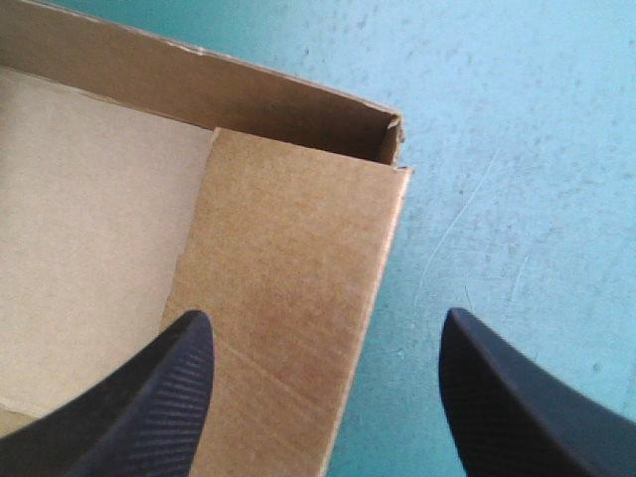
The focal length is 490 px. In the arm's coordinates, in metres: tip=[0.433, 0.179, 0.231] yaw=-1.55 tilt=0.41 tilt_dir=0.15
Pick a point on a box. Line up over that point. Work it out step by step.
Box: at (180, 178)
Spot straight below the gripper: (326, 320)
Offset right in the picture ~ -0.085 m
Offset up in the picture ~ 0.057 m
Picture right, in the arm's axes = (cos(yaw), sin(yaw)) = (cos(-1.55), sin(-1.55)) = (0.021, -1.000)
Picture up, in the arm's axes = (-sin(yaw), cos(yaw)) = (1.000, 0.021)
Move = offset right * picture right + offset up * picture up = -0.085 * (0.021, -1.000) + 0.057 * (1.000, 0.021) = (0.055, 0.086) m
Goal = tip + move = (0.433, 0.179) + (0.055, 0.086) = (0.488, 0.265) m
Distance to move = sqrt(0.055**2 + 0.086**2) = 0.102 m
Already lined up (within 0.02 m)? 0.102 >= 0.02, so no
